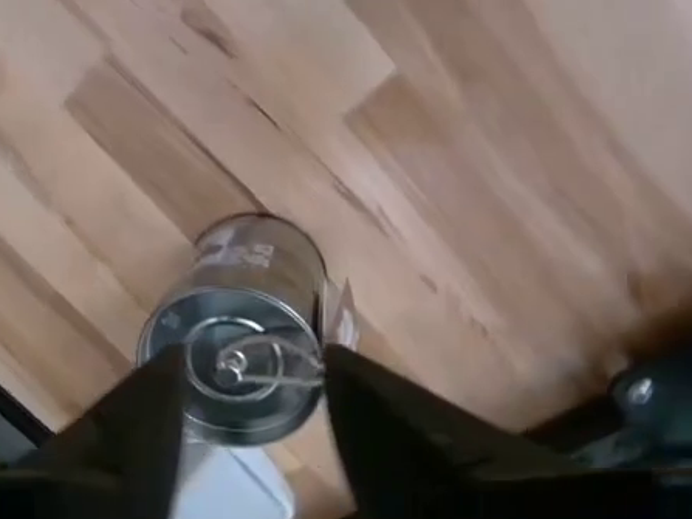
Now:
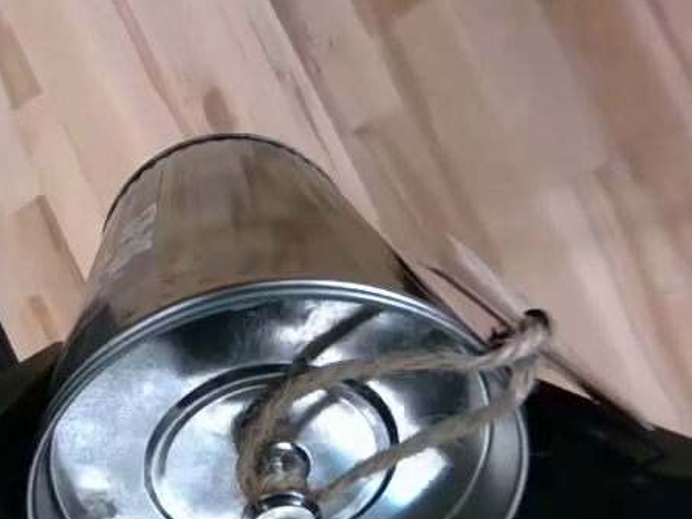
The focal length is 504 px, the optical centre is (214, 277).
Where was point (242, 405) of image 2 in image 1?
moved
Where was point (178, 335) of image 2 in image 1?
moved
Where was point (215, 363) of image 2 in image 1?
moved
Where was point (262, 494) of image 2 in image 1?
moved
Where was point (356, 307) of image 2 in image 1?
moved
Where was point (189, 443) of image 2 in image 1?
moved
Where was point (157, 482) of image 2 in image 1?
moved
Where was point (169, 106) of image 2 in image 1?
out of view
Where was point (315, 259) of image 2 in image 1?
moved
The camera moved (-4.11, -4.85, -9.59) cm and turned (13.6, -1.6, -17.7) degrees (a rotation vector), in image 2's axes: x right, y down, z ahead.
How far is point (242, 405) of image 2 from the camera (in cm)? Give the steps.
In image 1: it moved, so can't triangulate
Depth ≈ 7.3 cm
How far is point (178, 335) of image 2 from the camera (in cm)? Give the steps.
In image 1: it moved, so can't triangulate
Depth ≈ 6.9 cm
